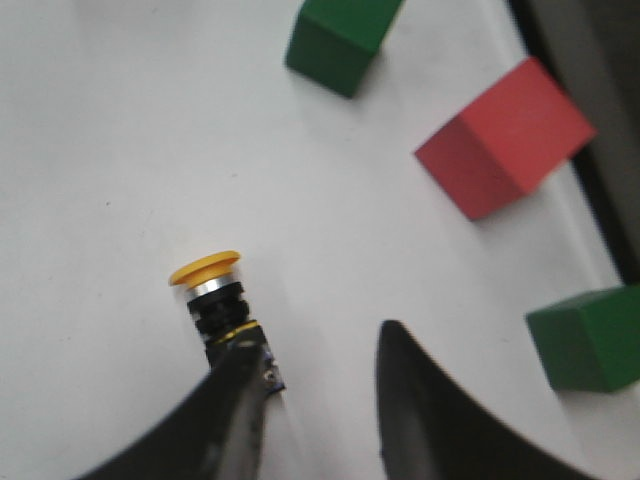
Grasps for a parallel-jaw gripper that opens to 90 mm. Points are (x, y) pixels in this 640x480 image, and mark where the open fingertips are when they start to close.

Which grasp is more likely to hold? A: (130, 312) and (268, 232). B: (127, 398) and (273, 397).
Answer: A

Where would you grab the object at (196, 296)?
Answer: [[152, 273], [268, 319]]

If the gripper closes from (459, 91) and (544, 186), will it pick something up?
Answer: Yes

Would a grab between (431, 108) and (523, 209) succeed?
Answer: Yes

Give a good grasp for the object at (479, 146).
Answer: [[447, 85], [546, 199]]

